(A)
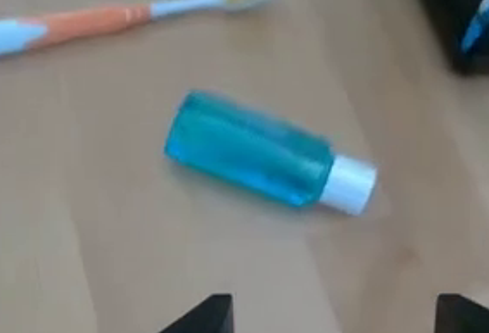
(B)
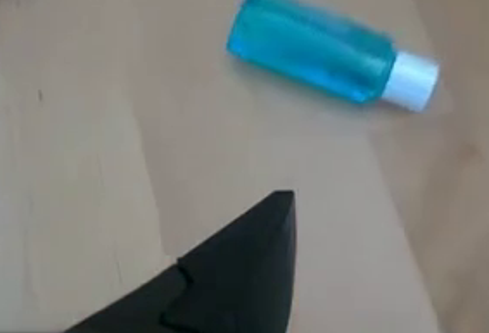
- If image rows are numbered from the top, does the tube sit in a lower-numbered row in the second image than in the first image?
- yes
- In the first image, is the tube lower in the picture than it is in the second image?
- yes
